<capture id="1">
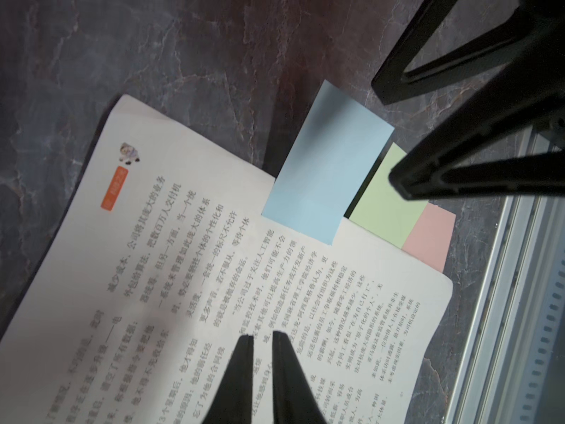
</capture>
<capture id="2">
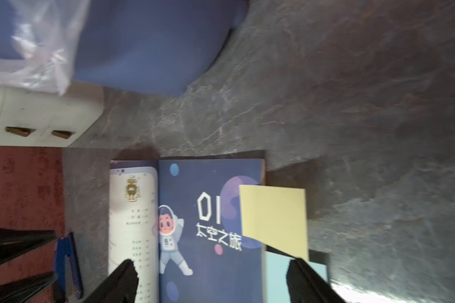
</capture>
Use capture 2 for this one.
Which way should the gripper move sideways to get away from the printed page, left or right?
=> right
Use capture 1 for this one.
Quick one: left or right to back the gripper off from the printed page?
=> right
